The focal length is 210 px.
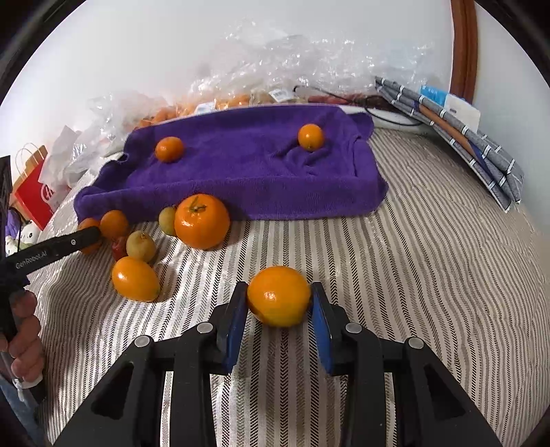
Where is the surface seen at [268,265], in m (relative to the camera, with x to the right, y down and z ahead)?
(-0.007, 0.022, 0.147)

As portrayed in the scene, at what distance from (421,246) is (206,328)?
0.16 metres

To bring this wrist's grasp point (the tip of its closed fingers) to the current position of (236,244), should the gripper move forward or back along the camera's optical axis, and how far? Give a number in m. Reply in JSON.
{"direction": "forward", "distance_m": 0.032}

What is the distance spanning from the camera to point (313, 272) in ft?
0.46

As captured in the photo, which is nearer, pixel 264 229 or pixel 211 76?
pixel 264 229

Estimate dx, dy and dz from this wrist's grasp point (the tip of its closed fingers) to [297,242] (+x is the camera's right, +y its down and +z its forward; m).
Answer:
(0.013, -0.030, 0.029)

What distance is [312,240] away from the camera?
159 millimetres

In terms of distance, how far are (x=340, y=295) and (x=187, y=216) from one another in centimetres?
11.6

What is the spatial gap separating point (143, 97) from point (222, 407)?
0.53 meters

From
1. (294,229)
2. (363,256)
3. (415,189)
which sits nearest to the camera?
(363,256)

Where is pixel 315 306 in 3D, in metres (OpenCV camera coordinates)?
(0.018, 0.036, 0.100)

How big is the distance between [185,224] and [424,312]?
0.18 metres

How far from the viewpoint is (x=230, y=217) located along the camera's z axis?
17.6 cm

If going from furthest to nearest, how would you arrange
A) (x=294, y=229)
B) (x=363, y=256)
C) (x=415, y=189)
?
1. (x=415, y=189)
2. (x=294, y=229)
3. (x=363, y=256)

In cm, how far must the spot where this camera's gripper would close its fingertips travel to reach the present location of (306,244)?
4.4

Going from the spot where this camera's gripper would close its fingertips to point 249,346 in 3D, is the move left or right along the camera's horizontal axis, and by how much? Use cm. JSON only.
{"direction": "left", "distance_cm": 1.8}

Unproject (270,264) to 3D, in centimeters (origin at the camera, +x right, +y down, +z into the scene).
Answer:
(-0.6, 2.1, 14.7)

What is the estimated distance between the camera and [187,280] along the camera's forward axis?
14.3cm

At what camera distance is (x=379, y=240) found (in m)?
0.15

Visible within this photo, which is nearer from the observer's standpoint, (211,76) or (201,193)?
(201,193)

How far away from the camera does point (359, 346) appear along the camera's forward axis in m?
0.06

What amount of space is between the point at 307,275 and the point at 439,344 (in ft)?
0.35

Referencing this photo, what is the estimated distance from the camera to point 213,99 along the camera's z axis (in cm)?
35.9

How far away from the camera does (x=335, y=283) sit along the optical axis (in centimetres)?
13.3

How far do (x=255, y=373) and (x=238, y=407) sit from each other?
23mm

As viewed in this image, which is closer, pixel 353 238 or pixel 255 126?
pixel 353 238

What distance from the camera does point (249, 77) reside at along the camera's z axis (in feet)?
1.17
